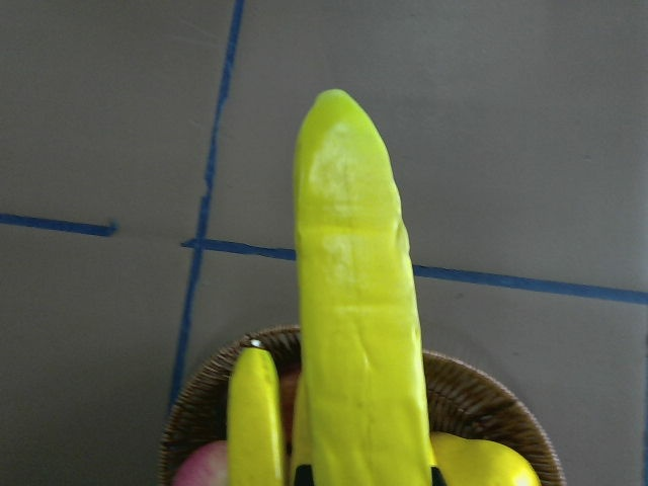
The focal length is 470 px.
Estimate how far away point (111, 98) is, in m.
0.478
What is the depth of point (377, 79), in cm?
44.5
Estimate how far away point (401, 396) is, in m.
0.137
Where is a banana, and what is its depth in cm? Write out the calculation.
Position in the image: (255, 432)
Endpoints: (227, 416), (279, 416)
Size in the image = 279 - 227 = 52 px
Real size ≈ 3.6 cm
Depth = focal length × real size / size in the image = 470 × 3.6 / 52 = 32.5 cm
